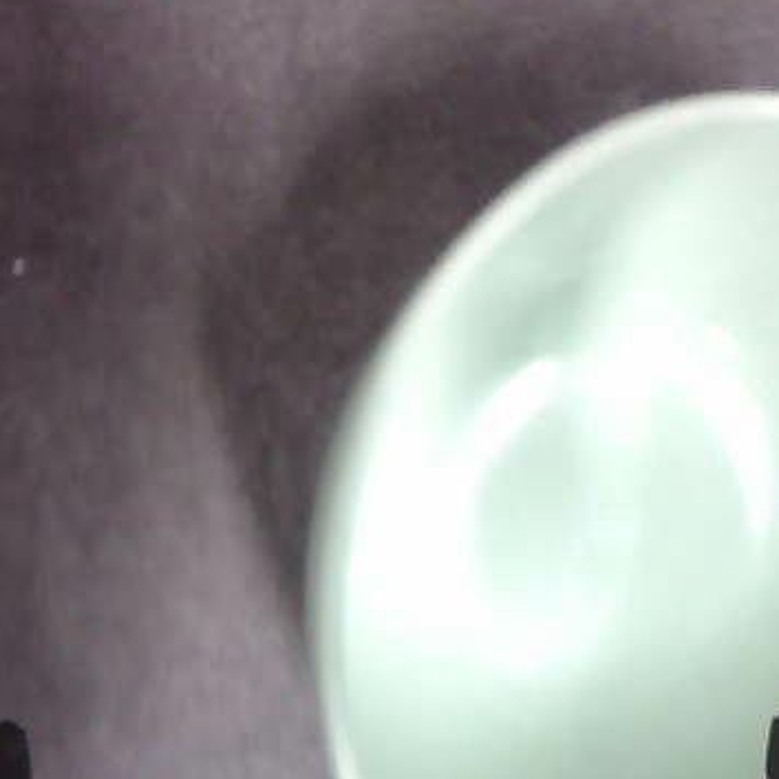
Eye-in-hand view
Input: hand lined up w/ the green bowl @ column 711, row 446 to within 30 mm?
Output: nope
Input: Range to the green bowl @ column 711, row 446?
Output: 197 mm
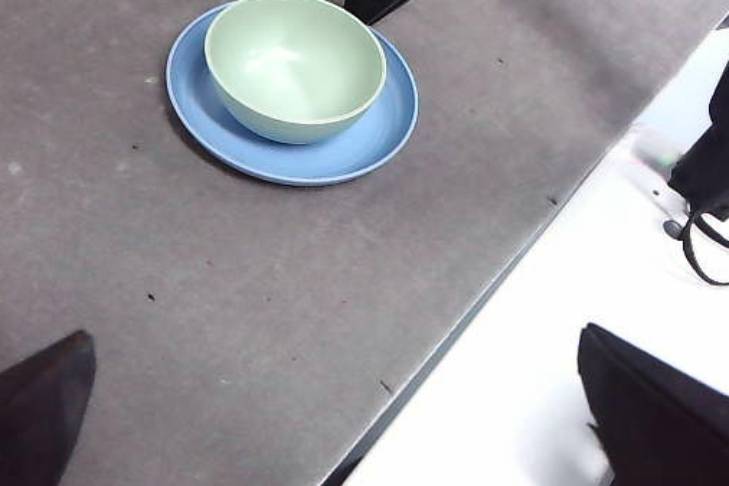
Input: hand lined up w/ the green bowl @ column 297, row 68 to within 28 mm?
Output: nope
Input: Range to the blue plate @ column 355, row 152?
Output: 510 mm
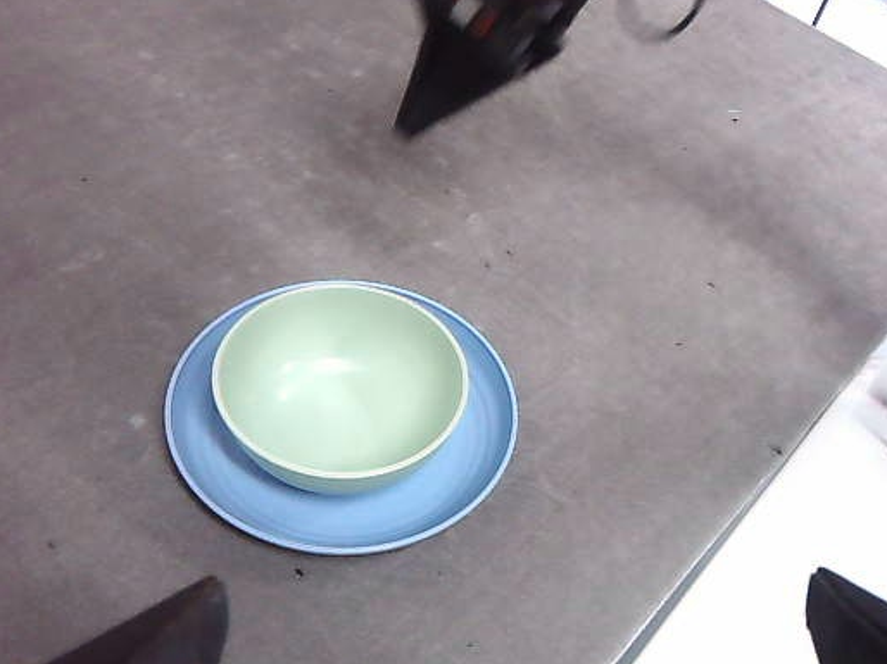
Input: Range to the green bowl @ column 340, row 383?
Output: 498 mm
